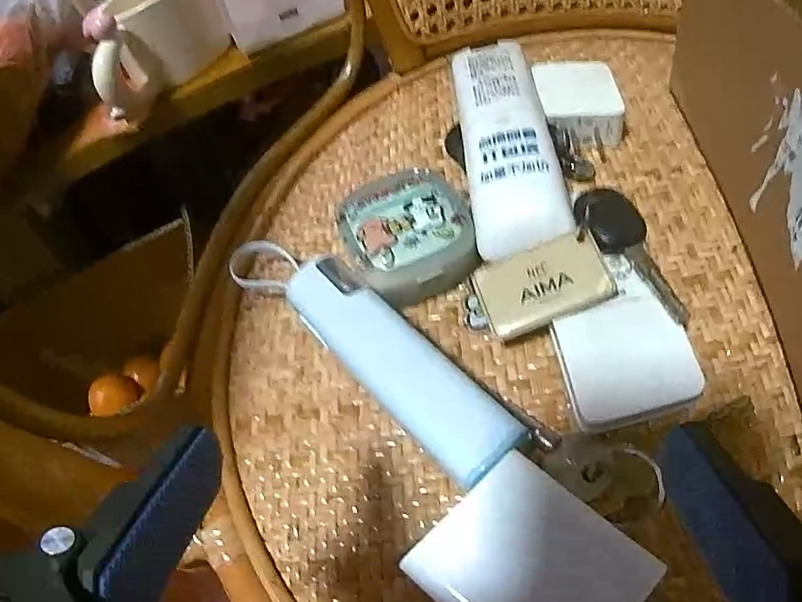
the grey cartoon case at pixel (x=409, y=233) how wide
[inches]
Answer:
2
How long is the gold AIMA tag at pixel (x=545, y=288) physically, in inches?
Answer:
2
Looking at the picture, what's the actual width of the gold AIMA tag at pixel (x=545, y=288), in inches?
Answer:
1
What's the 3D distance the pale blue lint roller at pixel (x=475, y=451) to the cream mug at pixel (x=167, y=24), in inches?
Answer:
15
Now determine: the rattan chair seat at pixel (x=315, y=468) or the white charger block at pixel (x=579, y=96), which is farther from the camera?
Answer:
white charger block
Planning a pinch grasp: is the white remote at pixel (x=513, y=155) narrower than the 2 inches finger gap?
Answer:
yes
